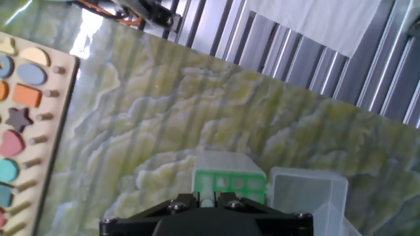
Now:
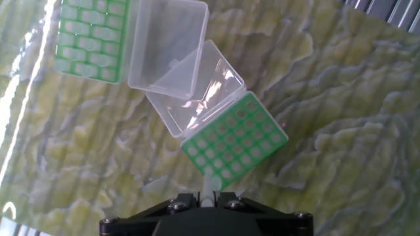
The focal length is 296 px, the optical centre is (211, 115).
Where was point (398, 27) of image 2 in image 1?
out of view
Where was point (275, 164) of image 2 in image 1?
out of view
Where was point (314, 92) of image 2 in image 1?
out of view
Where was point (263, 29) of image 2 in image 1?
[368, 169]
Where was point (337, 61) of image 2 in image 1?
out of view
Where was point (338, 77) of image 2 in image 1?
out of view
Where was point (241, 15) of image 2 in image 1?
[344, 156]
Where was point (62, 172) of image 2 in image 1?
out of view
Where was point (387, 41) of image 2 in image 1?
out of view
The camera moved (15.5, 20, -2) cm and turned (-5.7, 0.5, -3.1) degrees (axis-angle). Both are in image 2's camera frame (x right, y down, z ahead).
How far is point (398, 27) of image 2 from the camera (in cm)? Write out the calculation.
In image 1: out of view, so can't triangulate
Depth ~ 50.2 cm
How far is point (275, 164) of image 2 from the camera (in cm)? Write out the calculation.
In image 1: out of view, so can't triangulate
Depth ~ 54.8 cm
